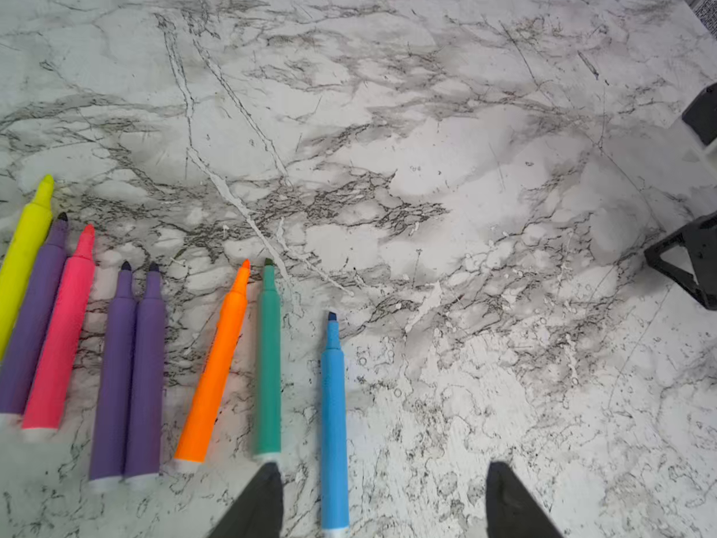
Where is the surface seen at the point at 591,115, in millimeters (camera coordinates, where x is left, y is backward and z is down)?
(-266, -422, -164)

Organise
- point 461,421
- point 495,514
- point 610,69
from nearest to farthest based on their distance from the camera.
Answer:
1. point 495,514
2. point 461,421
3. point 610,69

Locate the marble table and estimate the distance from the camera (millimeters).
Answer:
(472,206), 337 millimeters

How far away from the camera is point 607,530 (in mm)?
247

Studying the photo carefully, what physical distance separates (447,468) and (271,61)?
35.1cm

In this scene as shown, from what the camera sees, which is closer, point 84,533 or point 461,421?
point 84,533

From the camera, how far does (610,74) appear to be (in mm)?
461

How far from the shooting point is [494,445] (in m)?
0.257

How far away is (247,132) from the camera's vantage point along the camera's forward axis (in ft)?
1.071

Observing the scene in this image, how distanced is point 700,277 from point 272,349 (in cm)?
31.1

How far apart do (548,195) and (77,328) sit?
0.380 meters

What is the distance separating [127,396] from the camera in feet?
0.747

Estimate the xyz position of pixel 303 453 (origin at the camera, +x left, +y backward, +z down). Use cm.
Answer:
(3.3, -23.8, 10.4)

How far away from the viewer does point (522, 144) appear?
1.251ft

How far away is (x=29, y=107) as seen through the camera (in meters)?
0.301

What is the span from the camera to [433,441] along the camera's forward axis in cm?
25.1

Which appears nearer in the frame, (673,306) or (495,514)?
(495,514)

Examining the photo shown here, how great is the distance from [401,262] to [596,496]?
199 mm
